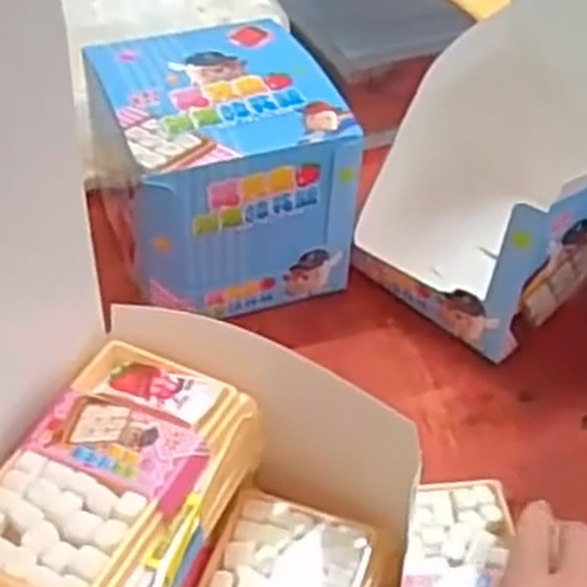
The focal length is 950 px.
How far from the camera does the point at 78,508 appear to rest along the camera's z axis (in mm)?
382

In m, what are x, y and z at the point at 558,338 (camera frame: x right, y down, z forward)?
(0.177, 0.030, 0.646)

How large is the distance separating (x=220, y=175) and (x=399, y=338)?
170 mm

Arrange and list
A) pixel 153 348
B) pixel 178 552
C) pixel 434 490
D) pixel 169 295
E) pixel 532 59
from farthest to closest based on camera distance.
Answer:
pixel 532 59 > pixel 169 295 > pixel 434 490 > pixel 153 348 > pixel 178 552

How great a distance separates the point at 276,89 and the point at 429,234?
0.610ft

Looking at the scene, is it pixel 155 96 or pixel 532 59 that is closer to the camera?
pixel 155 96

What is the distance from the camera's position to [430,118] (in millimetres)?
714

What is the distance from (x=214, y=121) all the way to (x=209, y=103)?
0.060ft

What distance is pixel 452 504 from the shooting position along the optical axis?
1.783 feet

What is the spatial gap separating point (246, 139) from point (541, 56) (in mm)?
258

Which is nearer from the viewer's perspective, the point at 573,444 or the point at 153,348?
the point at 153,348

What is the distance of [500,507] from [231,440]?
192mm

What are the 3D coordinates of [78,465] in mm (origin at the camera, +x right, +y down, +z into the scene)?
(-90, 71, 393)

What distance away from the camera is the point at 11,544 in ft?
1.211

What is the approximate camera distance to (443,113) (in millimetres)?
714

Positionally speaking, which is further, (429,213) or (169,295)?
(429,213)

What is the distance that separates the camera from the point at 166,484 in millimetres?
389

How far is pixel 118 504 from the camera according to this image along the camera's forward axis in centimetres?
38.1

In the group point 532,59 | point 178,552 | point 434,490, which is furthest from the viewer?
point 532,59

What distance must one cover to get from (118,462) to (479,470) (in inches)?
10.20

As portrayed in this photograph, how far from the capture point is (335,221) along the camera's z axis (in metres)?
0.631

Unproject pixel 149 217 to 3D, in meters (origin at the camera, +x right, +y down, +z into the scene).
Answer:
(-0.088, -0.046, 0.574)

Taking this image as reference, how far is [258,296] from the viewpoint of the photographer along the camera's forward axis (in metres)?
0.648
